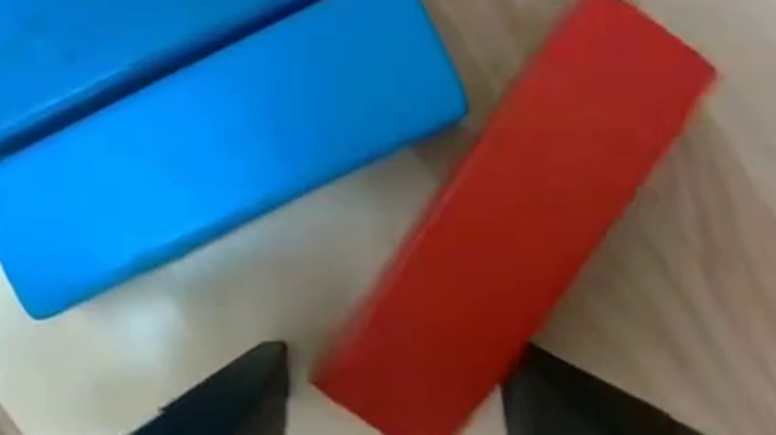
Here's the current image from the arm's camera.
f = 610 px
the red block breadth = 24 mm.
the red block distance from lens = 91 mm.
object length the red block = 73 mm.
